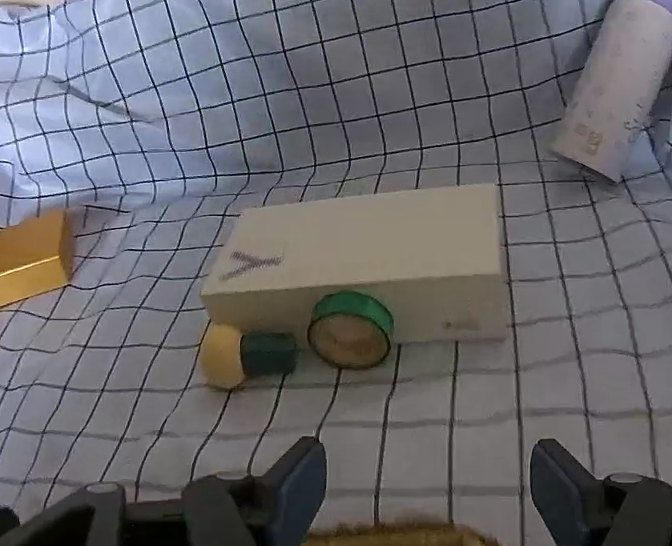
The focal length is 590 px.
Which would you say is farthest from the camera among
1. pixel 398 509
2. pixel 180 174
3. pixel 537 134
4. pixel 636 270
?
pixel 180 174

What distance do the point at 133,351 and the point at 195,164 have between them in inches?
8.97

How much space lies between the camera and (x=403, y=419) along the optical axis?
0.955 feet

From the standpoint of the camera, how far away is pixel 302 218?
38.5 centimetres

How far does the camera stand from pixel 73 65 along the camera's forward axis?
52.2 centimetres

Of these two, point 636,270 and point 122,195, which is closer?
point 636,270

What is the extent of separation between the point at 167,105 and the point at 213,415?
1.069 feet

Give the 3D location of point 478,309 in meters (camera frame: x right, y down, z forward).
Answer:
(0.077, 0.020, 0.317)

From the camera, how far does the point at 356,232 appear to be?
357 millimetres

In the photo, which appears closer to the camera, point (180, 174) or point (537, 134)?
point (537, 134)

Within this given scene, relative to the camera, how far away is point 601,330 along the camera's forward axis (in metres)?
0.306

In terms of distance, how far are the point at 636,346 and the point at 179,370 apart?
276 millimetres

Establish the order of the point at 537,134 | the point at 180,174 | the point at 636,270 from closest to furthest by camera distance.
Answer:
the point at 636,270 < the point at 537,134 < the point at 180,174

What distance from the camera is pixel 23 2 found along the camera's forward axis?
0.545 meters

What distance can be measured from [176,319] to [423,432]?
21.4cm

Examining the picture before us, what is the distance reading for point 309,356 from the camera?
36.0 centimetres

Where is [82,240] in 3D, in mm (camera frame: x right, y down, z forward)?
(-246, -33, 541)

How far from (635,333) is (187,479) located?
253mm

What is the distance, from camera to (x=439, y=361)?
1.077 feet

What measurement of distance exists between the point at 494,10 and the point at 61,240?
0.416 metres

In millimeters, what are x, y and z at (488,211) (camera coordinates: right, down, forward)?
(88, -36, 341)

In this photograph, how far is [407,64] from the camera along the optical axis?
1.636ft

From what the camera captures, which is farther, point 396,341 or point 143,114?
point 143,114
